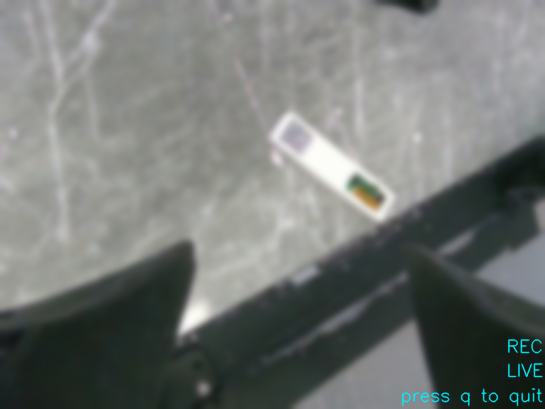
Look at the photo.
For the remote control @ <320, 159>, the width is 0.037m.
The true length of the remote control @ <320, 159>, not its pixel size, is 0.148m.
